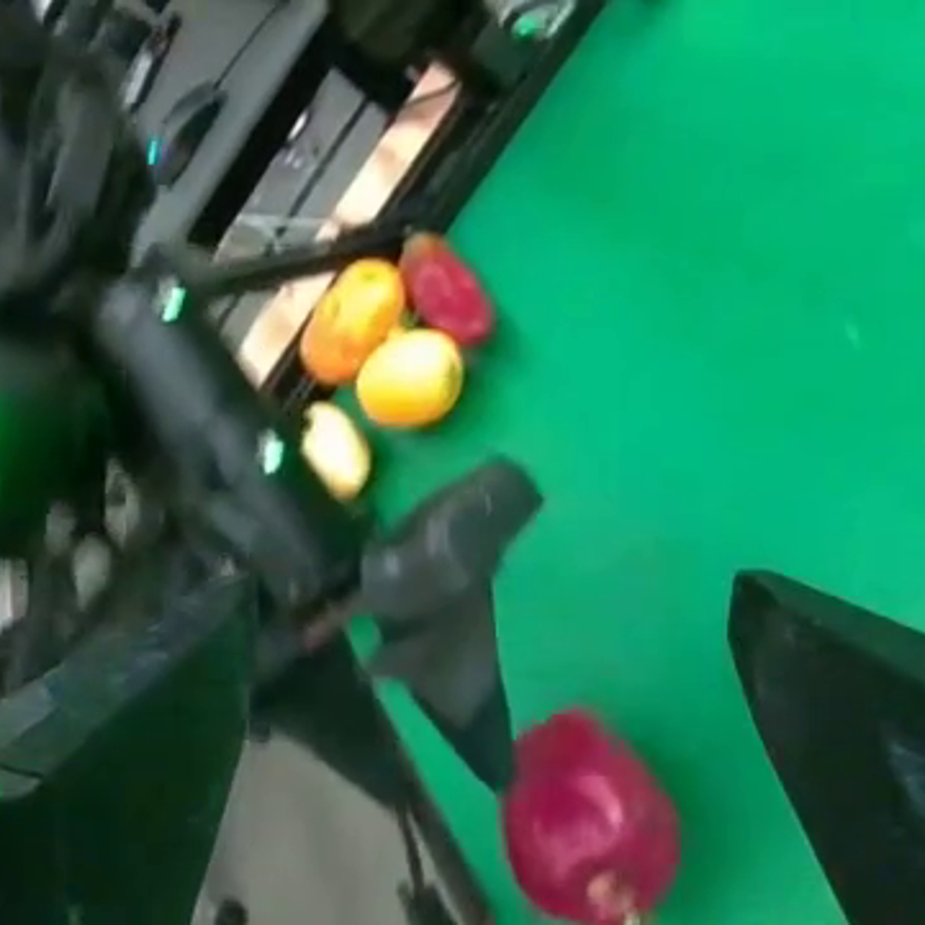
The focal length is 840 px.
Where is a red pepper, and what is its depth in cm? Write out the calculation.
Location: (594, 831)
Edge pixels: (514, 871), (653, 779)
Apparent span = sqrt((653 - 514)**2 + (871 - 779)**2) = 167 px
Actual span ~ 6.4 cm
Distance = focal length * actual span / apparent span = 840 * 6.4 / 167 = 32.2 cm
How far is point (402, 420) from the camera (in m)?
0.55
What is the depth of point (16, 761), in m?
0.06
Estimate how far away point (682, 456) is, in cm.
41.8
